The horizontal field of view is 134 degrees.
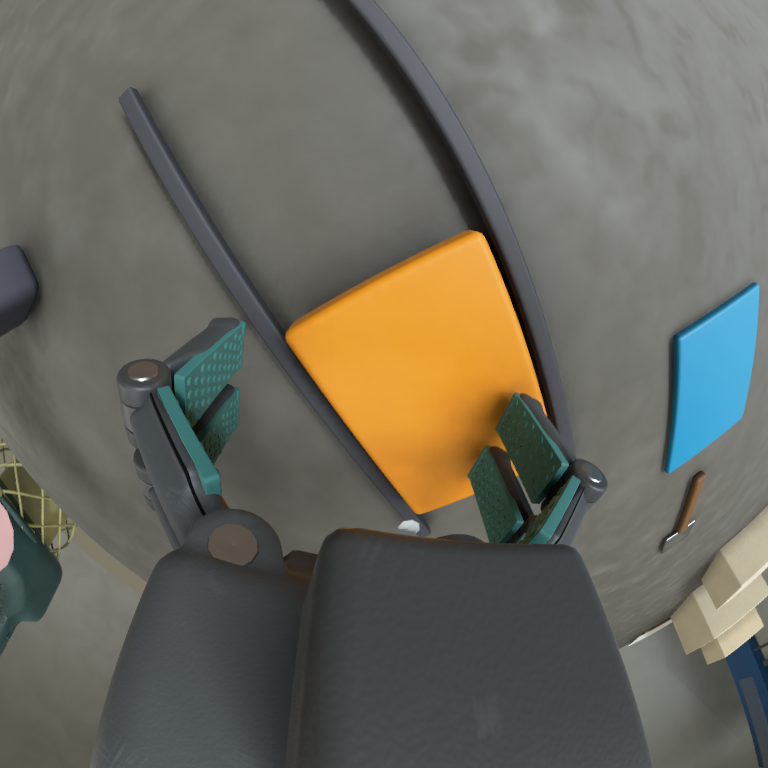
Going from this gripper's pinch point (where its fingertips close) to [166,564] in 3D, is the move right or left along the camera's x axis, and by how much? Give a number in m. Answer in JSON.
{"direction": "left", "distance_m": 0.026}

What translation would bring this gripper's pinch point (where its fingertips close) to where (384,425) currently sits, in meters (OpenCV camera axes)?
(0.006, 0.008, 0.014)

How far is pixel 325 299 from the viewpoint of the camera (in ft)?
0.50

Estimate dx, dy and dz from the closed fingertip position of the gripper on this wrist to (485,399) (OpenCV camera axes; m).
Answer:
(0.051, -0.004, 0.008)

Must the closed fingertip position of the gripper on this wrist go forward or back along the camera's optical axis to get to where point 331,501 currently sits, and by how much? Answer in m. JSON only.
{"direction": "forward", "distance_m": 0.085}

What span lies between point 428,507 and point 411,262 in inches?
5.23

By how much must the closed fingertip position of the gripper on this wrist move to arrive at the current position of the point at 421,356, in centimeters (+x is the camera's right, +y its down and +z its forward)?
(2.1, -2.2, -0.3)

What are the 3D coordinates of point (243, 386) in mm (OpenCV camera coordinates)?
(-79, 1, 174)

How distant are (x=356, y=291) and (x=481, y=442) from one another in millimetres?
93

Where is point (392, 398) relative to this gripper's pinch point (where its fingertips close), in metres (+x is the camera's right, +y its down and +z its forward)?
(0.009, -0.005, 0.007)

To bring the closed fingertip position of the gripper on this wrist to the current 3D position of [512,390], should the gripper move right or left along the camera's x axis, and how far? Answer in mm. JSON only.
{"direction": "right", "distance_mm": 64}

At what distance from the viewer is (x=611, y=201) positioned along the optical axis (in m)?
0.12

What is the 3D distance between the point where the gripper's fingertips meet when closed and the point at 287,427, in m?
0.07

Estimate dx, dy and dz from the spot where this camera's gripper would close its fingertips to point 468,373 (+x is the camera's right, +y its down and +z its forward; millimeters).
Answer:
(41, -15, 1)

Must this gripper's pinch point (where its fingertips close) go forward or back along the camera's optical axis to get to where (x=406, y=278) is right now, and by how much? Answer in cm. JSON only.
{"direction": "back", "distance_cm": 1.9}

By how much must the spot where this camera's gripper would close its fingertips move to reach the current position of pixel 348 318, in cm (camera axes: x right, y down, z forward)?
(-0.8, -3.6, -1.1)

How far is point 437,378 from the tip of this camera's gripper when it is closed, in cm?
3.1

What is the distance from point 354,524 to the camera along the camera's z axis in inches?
9.20

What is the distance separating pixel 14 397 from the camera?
17.7cm

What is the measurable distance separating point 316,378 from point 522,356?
0.292 feet
